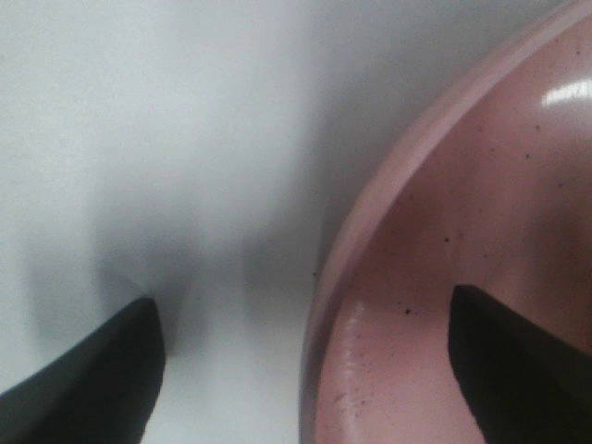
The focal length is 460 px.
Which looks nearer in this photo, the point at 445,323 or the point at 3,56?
the point at 3,56

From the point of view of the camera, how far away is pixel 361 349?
12.2cm

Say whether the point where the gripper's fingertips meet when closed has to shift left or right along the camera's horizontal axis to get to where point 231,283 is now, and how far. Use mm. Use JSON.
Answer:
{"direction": "left", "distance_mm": 22}

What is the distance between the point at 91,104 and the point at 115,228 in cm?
2.9

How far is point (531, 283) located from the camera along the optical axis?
12.7 cm

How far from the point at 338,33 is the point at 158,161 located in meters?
0.05

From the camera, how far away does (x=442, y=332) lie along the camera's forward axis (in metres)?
0.13

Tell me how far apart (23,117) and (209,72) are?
41mm

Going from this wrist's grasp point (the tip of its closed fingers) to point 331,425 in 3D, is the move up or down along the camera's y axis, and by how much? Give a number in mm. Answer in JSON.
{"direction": "down", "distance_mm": 21}

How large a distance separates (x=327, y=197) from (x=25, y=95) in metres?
0.07

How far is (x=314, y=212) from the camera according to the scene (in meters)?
0.12

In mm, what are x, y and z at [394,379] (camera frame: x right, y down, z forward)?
(27, 47, 127)

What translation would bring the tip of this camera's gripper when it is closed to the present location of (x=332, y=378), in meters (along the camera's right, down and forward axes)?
(0.004, 0.006, 0.006)

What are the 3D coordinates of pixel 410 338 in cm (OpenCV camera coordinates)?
(3.0, 3.5, 12.4)

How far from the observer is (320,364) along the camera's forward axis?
0.393 feet

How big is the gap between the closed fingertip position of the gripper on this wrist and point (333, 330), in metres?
0.009

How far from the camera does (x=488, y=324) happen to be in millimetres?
98

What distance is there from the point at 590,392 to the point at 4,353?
125mm

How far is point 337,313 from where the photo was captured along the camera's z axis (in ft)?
0.38

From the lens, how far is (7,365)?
116mm

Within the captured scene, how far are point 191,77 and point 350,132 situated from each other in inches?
1.55

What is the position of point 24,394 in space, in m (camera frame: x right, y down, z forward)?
(-0.044, 0.030, 0.075)

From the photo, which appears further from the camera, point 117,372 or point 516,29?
point 516,29

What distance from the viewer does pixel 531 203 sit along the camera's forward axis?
0.397 ft

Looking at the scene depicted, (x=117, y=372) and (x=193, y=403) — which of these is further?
(x=193, y=403)
